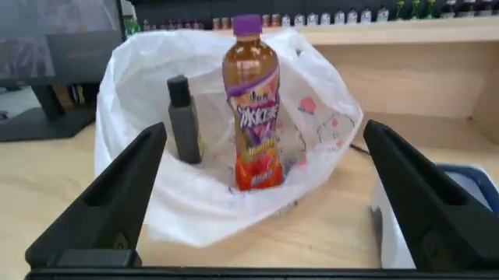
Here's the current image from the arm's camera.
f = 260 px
Based on the photo, the length of the dark grey cylindrical container is estimated at 12 centimeters.
A grasp on the dark grey cylindrical container requires a jaw opening of about 3 centimeters.
From the viewpoint of this photo, the dark grey cylindrical container is 33 centimeters away.
